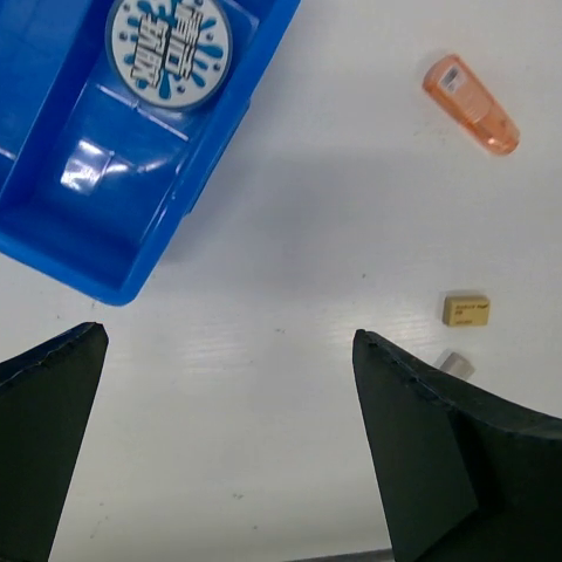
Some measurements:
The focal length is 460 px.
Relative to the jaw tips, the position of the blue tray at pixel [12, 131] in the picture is higher.
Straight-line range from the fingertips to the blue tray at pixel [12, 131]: 24 cm.
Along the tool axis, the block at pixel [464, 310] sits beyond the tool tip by 13 cm.
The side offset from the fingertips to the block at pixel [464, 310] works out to 18 cm to the right.
